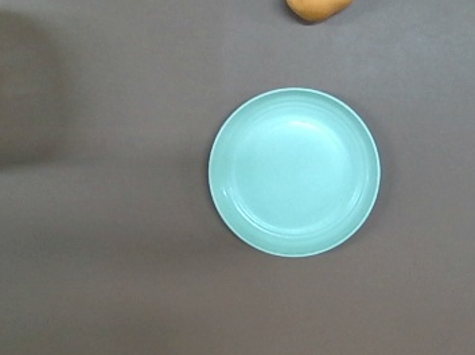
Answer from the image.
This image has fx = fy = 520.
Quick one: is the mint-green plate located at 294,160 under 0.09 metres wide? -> No
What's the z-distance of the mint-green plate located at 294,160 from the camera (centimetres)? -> 60.9
